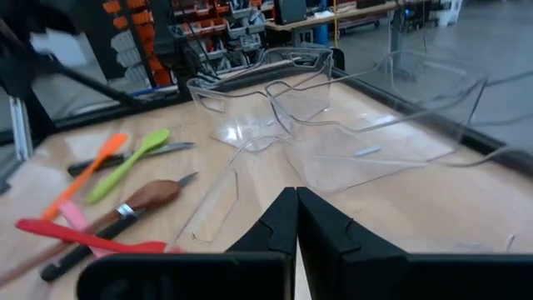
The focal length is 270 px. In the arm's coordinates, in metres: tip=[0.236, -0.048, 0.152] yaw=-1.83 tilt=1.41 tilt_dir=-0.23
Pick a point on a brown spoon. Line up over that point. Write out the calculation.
Brown spoon: pixel (148, 197)
Where the gripper would land: below the image
Gap right in the image ≈ -0.190 m
Gap up in the image ≈ 0.189 m
Image right, in the arm's axes = (cos(yaw), sin(yaw)) = (cos(-1.83), sin(-1.83)) = (-0.256, -0.967)
Image up, in the arm's axes = (-sin(yaw), cos(yaw)) = (0.967, -0.256)
Move = gap right * image right + gap up * image up = -0.190 * (-0.256, -0.967) + 0.189 * (0.967, -0.256) = (0.231, 0.135) m
Goal = tip + move = (0.236, -0.048) + (0.231, 0.135) = (0.467, 0.087) m
Distance to move = sqrt(0.231^2 + 0.135^2) = 0.268 m
Lined up to begin with (within 0.02 m)? 0.268 >= 0.02, so no
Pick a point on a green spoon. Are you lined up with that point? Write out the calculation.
Green spoon: pixel (129, 163)
Where the gripper would land: below the image
Gap right in the image ≈ -0.269 m
Gap up in the image ≈ 0.298 m
Image right, in the arm's axes = (cos(yaw), sin(yaw)) = (cos(-1.83), sin(-1.83)) = (-0.256, -0.967)
Image up, in the arm's axes = (-sin(yaw), cos(yaw)) = (0.967, -0.256)
Move = gap right * image right + gap up * image up = -0.269 * (-0.256, -0.967) + 0.298 * (0.967, -0.256) = (0.357, 0.184) m
Goal = tip + move = (0.236, -0.048) + (0.357, 0.184) = (0.593, 0.136) m
Distance to move = sqrt(0.357^2 + 0.184^2) = 0.402 m
Lined up (within 0.02 m)? 0.402 >= 0.02, so no
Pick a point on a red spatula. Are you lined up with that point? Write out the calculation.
Red spatula: pixel (84, 236)
Where the gripper would land: below the image
Gap right in the image ≈ -0.237 m
Gap up in the image ≈ 0.124 m
Image right, in the arm's axes = (cos(yaw), sin(yaw)) = (cos(-1.83), sin(-1.83)) = (-0.256, -0.967)
Image up, in the arm's axes = (-sin(yaw), cos(yaw)) = (0.967, -0.256)
Move = gap right * image right + gap up * image up = -0.237 * (-0.256, -0.967) + 0.124 * (0.967, -0.256) = (0.181, 0.197) m
Goal = tip + move = (0.236, -0.048) + (0.181, 0.197) = (0.417, 0.149) m
Distance to move = sqrt(0.181^2 + 0.197^2) = 0.268 m
Lined up (within 0.02 m)? 0.268 >= 0.02, so no
